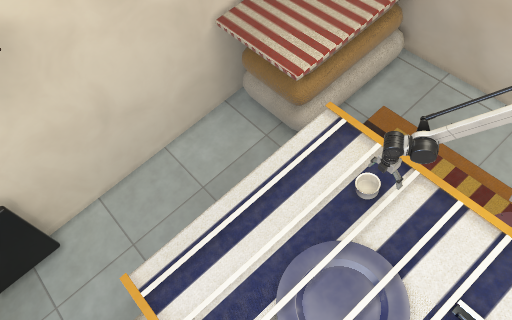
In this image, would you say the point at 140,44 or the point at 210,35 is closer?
the point at 140,44

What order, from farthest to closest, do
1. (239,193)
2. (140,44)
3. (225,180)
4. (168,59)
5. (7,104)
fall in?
(225,180), (168,59), (140,44), (7,104), (239,193)

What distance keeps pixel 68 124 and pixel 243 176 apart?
1164 millimetres

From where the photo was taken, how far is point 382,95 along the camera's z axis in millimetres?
3128

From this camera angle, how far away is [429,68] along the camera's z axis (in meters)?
3.189

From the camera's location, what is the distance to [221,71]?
3.131m

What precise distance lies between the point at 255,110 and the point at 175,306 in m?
1.834

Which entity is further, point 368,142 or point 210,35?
point 210,35

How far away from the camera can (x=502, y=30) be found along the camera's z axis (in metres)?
2.571

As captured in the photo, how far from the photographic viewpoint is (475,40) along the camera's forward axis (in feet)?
9.085

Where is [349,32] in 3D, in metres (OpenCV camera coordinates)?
(0.554, -0.755, 2.505)

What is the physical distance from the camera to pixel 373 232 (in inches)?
69.48

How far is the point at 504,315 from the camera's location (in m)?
1.523

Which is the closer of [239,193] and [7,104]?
[239,193]

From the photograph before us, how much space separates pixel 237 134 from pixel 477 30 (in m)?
1.741

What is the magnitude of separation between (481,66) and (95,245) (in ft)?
9.449

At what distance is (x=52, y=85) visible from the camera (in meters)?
2.302

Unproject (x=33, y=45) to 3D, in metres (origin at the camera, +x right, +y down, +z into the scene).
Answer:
(-1.108, -0.570, 2.107)

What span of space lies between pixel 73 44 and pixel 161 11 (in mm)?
543

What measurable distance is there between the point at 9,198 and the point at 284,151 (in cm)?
172.3

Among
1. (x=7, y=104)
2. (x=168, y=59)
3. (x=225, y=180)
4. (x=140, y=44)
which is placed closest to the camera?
(x=7, y=104)

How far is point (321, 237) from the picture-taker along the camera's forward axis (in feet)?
5.874

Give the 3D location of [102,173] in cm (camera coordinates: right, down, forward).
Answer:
(-106.8, 9.4, 294.2)
